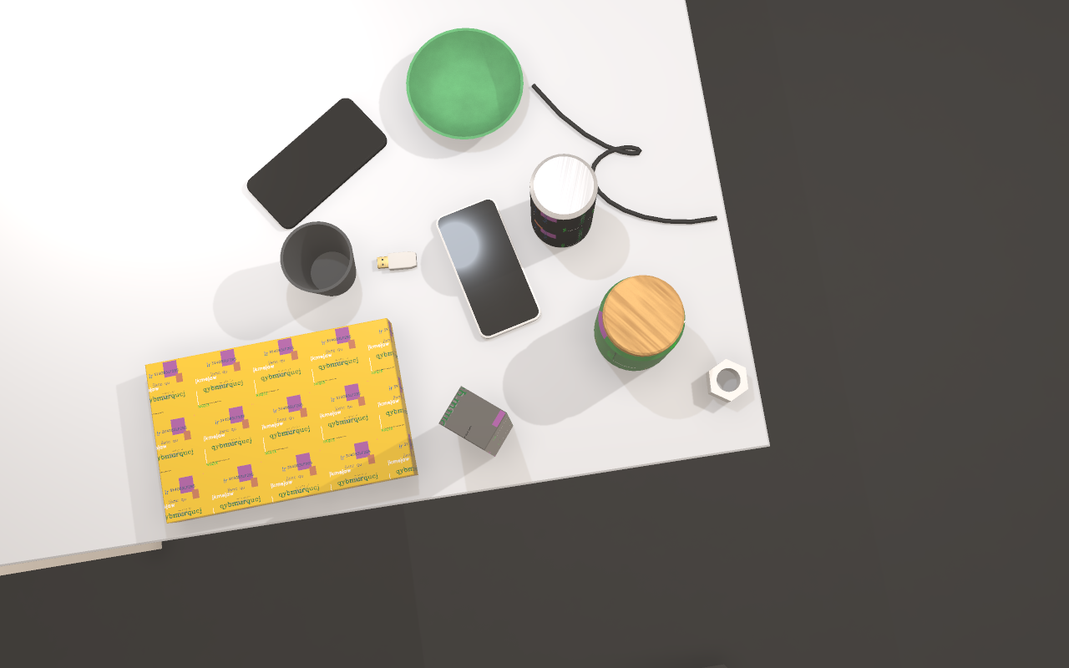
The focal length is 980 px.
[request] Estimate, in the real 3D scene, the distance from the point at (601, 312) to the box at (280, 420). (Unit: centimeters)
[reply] 34.6
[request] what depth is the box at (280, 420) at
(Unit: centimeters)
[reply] 100.3
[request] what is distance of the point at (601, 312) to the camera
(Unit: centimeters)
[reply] 95.9
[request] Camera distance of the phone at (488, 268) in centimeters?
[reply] 105.3
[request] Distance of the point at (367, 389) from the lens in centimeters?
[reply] 100.7
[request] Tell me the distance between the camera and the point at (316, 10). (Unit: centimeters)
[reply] 110.8
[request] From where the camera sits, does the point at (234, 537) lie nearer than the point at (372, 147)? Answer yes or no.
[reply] no
